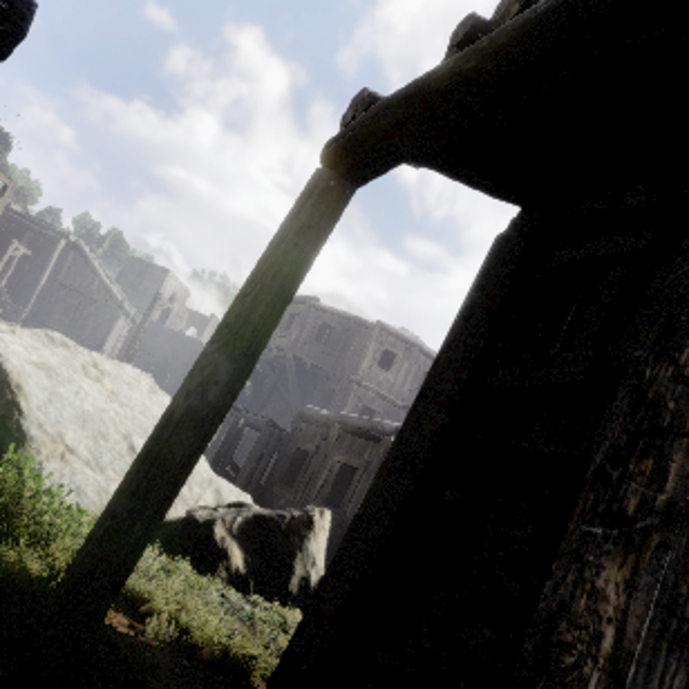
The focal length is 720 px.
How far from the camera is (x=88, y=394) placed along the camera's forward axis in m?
11.2

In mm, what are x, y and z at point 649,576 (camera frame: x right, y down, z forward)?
(624, 472, 1743)

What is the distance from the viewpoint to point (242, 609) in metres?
9.21

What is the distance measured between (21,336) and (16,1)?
961 centimetres

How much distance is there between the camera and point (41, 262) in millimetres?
45764

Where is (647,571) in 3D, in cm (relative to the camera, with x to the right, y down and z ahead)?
(62, 46, 175)

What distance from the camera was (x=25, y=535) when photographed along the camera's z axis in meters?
6.18

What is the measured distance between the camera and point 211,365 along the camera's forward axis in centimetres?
599

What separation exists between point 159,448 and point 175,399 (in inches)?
16.5

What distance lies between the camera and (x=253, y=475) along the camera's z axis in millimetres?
18779

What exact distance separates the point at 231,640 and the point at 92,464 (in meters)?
4.41

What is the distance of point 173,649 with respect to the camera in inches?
250

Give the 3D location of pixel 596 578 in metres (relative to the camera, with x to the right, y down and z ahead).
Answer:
(0.53, 0.49, 1.79)

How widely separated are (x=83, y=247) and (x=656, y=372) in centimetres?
4863

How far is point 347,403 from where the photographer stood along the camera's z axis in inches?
1271

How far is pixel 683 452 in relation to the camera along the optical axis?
182 cm

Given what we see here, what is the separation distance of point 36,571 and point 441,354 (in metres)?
3.99
